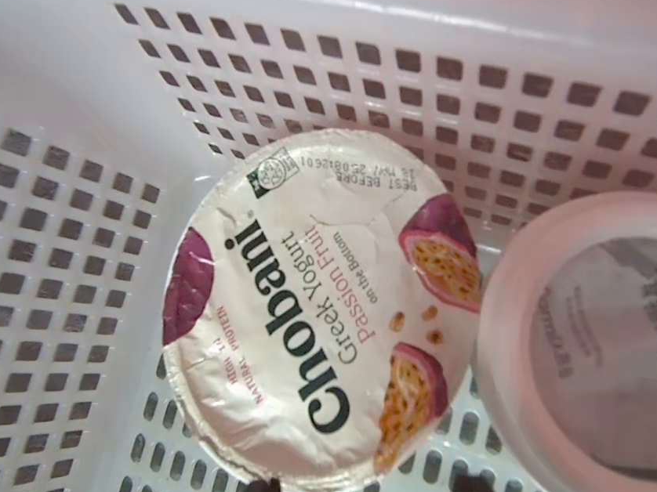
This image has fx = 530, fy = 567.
Where, left or right, would the white-lidded cup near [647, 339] be in a left-right mirrored copy of the picture?
A. right
B. left
Answer: B. left
If the Chobani yogurt tows the white-lidded cup behind it, which way is the pair heading in the image, right or left?
A. left
B. right
Answer: A. left
